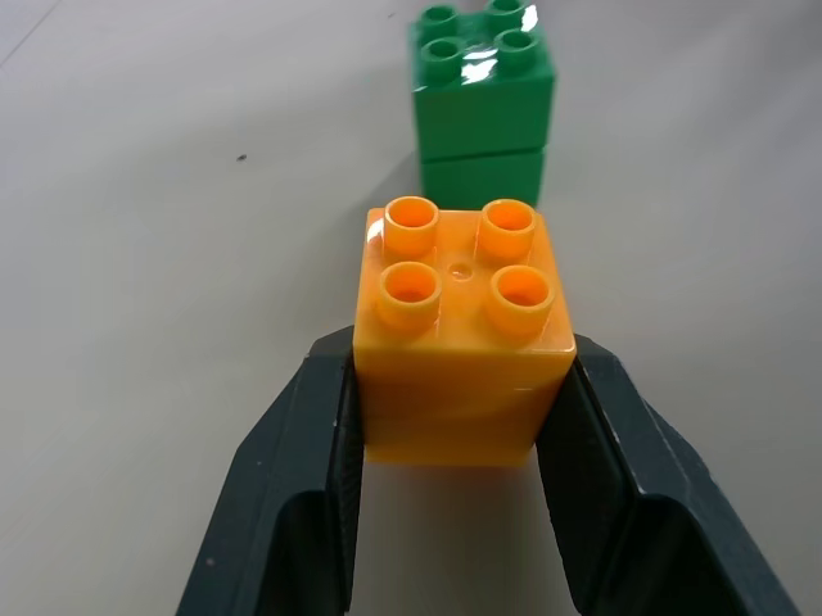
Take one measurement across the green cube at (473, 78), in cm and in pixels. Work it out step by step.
Actual span ≈ 3.1 cm
Edge pixels: (414, 85), (553, 71)
Span in pixels = √((553 − 414)² + (85 − 71)²) = 140 px
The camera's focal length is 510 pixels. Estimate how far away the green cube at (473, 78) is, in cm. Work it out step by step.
Distance from the camera = focal length × actual span ÷ span in pixels = 510 × 3.1 ÷ 140 = 11.3 cm
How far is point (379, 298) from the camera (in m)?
0.074
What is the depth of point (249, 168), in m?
0.178
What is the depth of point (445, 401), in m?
0.079
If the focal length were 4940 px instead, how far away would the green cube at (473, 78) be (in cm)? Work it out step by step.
Distance from the camera = focal length × actual span ÷ span in pixels = 4940 × 3.1 ÷ 140 = 109.4 cm
